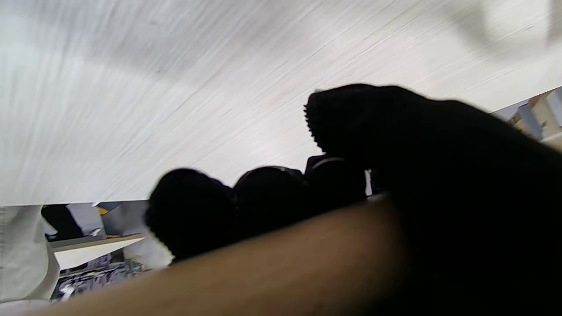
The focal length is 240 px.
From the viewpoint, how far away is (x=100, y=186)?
1.170ft

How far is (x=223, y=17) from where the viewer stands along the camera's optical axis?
0.132 m

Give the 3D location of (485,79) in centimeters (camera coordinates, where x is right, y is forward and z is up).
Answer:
(26.7, 31.8, 10.3)

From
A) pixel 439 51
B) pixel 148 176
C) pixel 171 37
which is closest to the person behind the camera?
pixel 171 37

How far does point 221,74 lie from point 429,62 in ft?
0.661

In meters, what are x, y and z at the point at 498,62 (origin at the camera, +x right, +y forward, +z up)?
(0.248, 0.277, 0.110)

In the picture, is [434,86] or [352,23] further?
[434,86]

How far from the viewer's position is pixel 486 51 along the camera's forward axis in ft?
0.798

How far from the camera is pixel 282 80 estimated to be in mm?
206

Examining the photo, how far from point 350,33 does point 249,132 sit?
6.56 inches

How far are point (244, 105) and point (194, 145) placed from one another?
0.102 metres

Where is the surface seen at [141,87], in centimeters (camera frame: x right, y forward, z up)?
(-10.4, 17.0, 4.9)

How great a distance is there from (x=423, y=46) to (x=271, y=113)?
15.2cm

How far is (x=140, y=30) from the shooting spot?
0.416 feet

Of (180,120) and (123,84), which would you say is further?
(180,120)

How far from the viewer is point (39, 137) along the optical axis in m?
0.196

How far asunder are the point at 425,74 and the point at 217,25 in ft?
0.748

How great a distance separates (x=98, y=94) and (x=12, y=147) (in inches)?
4.59

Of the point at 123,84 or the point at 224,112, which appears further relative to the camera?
the point at 224,112

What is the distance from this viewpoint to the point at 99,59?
0.138 m

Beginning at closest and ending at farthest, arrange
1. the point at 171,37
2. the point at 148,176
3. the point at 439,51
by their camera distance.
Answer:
the point at 171,37
the point at 439,51
the point at 148,176

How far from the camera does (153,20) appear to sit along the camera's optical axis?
0.406 ft

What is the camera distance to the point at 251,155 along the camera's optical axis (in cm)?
38.7
